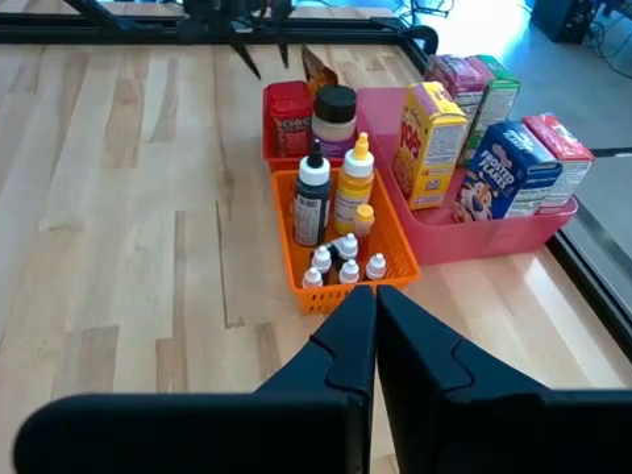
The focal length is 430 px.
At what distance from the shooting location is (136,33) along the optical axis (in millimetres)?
712

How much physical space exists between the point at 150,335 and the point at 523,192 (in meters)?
0.35

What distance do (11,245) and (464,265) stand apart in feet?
1.49

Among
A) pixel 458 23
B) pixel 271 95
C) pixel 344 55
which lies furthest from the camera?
pixel 458 23

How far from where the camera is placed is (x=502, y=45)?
2.93 m

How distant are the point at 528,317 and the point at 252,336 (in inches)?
10.48

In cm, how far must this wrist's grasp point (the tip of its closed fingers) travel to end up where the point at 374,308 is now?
1.9

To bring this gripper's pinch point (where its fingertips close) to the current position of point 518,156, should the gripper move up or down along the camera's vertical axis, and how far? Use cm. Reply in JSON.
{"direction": "up", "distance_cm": 9.1}

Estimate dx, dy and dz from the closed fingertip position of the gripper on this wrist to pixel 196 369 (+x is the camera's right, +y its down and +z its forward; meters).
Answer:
(-0.114, 0.090, 0.248)

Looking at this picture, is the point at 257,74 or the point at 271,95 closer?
the point at 271,95

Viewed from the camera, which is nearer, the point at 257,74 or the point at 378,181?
the point at 378,181

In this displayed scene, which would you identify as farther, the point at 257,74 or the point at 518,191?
the point at 257,74

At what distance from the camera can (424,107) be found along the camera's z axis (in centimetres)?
42.4

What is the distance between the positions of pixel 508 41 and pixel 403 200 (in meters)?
3.21

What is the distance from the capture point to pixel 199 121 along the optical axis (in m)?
0.59

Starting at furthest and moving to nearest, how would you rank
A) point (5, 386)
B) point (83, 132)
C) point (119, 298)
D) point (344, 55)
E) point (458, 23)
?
point (458, 23) → point (344, 55) → point (83, 132) → point (119, 298) → point (5, 386)

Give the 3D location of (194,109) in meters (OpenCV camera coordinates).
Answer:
(-0.168, -0.177, 0.603)

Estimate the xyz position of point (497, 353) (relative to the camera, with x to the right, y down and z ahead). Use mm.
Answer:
(166, 107, 380)

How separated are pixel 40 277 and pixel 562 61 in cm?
338.5

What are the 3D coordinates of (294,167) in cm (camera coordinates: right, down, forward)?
(-2.3, -7.6, 47.1)

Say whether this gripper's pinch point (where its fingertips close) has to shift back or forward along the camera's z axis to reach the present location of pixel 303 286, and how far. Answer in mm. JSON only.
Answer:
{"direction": "forward", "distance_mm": 274}

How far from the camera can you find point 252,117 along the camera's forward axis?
1.978 feet

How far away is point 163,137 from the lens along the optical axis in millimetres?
558

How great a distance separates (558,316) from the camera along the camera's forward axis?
41.0cm

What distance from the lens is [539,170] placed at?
0.37 meters

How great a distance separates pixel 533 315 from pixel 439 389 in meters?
0.41

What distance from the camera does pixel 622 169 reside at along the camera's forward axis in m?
2.07
